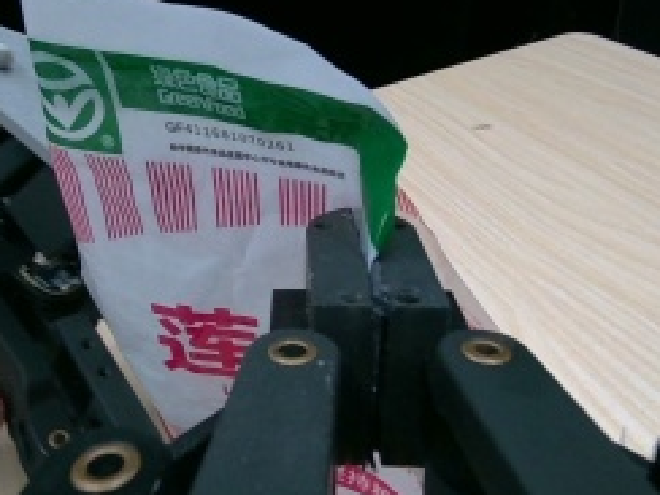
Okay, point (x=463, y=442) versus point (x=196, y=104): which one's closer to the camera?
point (x=463, y=442)
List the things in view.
A black gripper, a printed white package, a light wooden tabletop and some black equipment at the left are in view.
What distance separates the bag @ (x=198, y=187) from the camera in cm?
approx. 10.7 centimetres
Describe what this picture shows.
A black gripper pinches the edge of a white paper package with green and red printing, beside a light wood-grain tabletop.
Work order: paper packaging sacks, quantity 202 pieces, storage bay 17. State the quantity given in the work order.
The quantity is 202 pieces.
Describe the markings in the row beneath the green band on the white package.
They are blocks of thin red vertical stripes with white gaps between them.
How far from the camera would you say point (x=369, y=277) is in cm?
approx. 8.6 centimetres
